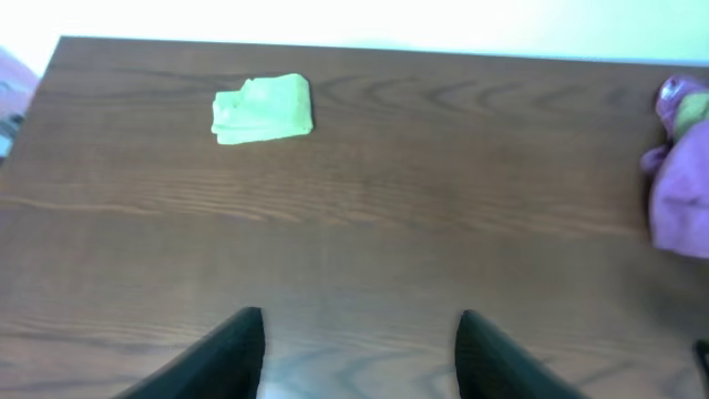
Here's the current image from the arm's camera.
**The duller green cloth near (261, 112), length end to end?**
6.3 inches

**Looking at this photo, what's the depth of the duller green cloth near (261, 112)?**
23.5 inches

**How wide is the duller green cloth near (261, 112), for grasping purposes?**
4.3 inches

